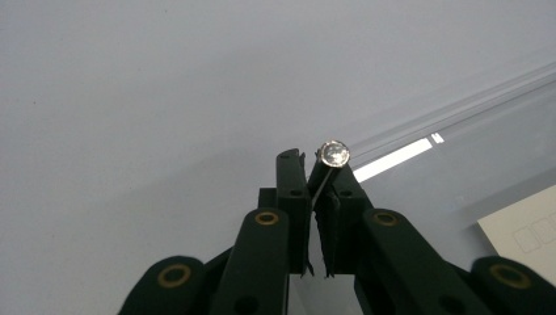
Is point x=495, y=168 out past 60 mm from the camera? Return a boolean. True
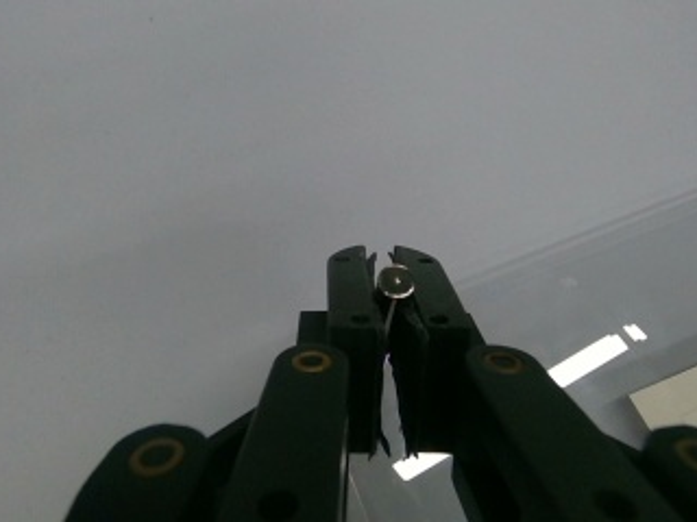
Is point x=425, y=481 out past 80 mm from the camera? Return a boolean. True
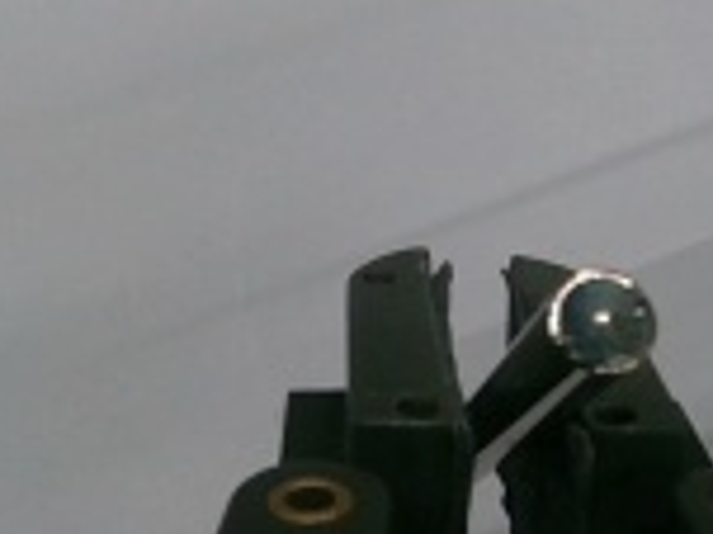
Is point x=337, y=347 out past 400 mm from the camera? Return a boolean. False
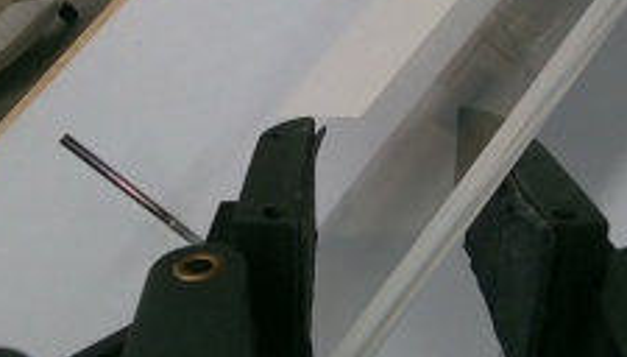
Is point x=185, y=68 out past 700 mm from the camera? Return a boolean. False
